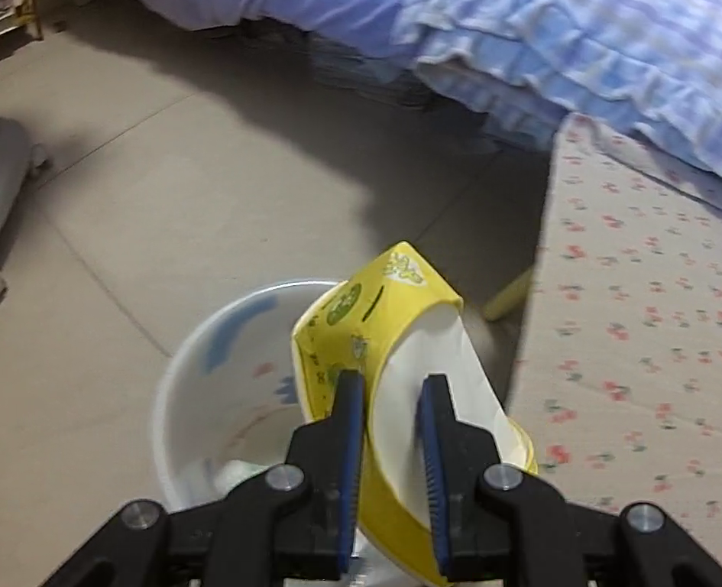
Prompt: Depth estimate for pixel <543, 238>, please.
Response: Approx. 32.2 centimetres.

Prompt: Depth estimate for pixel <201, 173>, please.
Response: Approx. 75.9 centimetres.

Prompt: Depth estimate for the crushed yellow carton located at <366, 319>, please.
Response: Approx. 13.8 centimetres.

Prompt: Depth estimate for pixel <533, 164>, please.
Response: Approx. 88.1 centimetres.

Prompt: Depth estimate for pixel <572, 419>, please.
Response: Approx. 24.3 centimetres.

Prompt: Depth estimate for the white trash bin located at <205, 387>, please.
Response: Approx. 27.6 centimetres.

